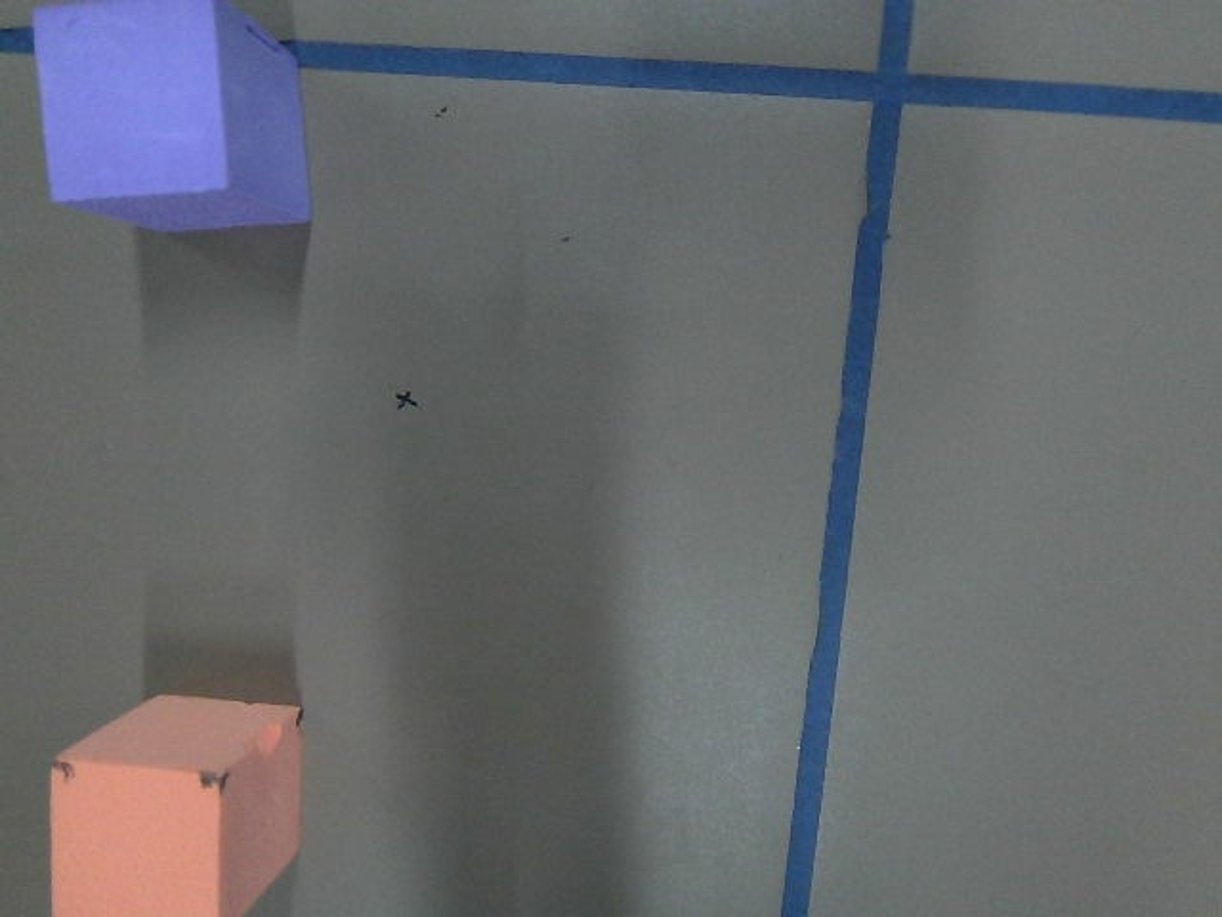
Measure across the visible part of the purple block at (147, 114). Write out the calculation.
Physical size ≈ 8.1 cm
Edge pixels: (44, 122), (299, 104)
Apparent size = √((299 − 44)² + (122 − 104)²) = 256 px
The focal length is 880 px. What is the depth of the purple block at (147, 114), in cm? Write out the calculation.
Depth = focal length × physical size ÷ apparent size = 880 × 8.1 ÷ 256 = 27.8 cm
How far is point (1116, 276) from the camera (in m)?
0.31
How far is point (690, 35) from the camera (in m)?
0.31
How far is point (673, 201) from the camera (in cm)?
31.8
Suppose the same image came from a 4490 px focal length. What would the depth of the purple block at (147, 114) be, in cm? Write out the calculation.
Depth = focal length × physical size ÷ apparent size = 4490 × 8.1 ÷ 256 = 142.1 cm
